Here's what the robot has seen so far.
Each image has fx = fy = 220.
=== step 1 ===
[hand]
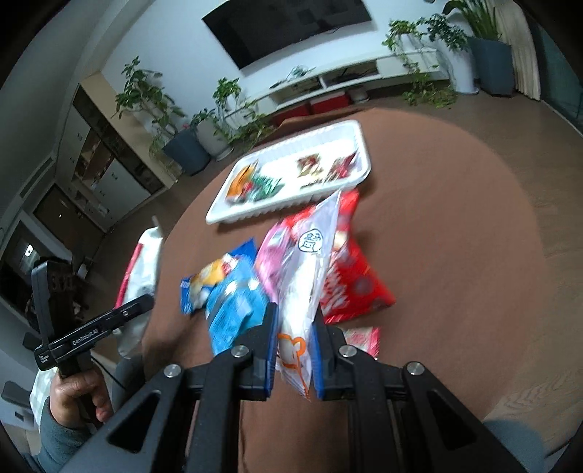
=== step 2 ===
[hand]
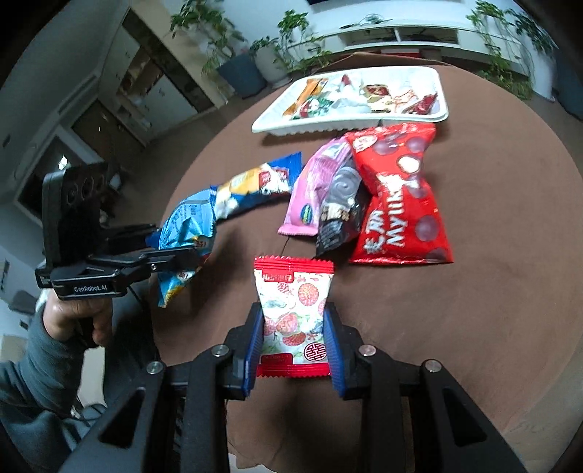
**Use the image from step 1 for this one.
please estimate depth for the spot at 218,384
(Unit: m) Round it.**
0.06 m

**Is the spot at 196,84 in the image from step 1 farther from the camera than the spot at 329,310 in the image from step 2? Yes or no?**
yes

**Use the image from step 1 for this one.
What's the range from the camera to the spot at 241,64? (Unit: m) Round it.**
1.42 m

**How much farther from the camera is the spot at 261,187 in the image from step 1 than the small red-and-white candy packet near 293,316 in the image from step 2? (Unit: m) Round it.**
0.24 m

